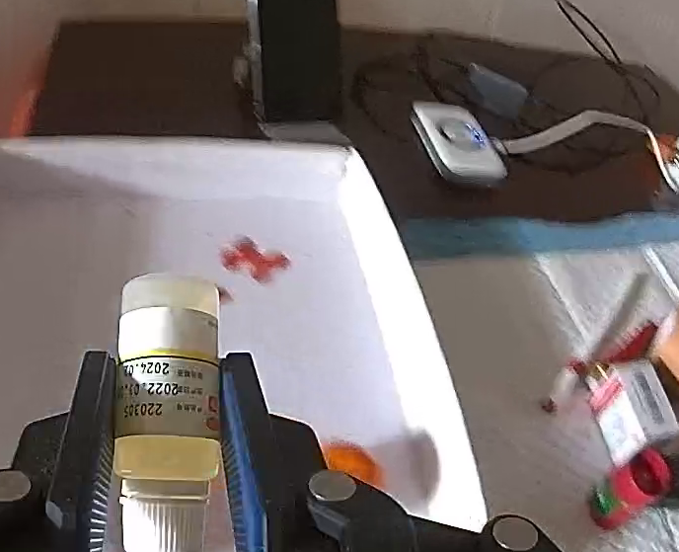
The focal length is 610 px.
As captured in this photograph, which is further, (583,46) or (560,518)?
(583,46)

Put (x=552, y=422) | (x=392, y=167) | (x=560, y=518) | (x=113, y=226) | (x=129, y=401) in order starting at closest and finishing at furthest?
(x=129, y=401)
(x=560, y=518)
(x=552, y=422)
(x=113, y=226)
(x=392, y=167)

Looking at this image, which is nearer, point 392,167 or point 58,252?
point 58,252

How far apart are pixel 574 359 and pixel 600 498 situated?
0.311ft

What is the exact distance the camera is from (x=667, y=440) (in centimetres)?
30.4

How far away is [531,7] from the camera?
750mm

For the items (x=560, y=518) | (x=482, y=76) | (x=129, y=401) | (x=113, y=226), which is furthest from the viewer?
(x=482, y=76)

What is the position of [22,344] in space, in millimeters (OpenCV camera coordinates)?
(-162, 38, 284)

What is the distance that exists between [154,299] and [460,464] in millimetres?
196

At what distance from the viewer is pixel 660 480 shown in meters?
0.272

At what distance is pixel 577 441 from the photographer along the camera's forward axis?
0.323m

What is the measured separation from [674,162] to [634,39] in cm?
36.7

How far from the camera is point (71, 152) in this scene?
1.166ft

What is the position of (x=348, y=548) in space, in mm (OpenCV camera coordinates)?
(3, 35, 73)

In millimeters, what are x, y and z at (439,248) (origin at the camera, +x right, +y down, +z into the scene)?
(69, -18, 412)

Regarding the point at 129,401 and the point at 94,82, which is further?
the point at 94,82

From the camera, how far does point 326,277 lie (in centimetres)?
37.1

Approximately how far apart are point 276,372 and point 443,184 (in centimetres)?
23.0

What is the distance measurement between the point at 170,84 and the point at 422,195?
0.794ft

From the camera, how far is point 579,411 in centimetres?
33.9

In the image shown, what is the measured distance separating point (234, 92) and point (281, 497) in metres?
0.479

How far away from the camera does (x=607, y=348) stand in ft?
1.215

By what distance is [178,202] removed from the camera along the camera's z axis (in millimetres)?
388
